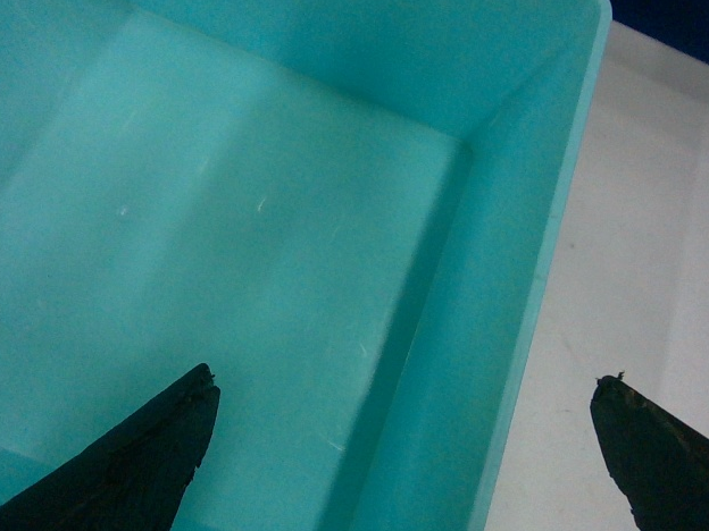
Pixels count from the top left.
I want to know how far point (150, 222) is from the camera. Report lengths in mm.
Depth: 224 mm.
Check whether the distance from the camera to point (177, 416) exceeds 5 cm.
yep
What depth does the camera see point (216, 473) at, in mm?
194 mm, roughly.
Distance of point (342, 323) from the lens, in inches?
Maybe 8.7 in.
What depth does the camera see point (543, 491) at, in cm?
That's 21.0 cm.
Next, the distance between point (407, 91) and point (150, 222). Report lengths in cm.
Close to 14.7 cm.
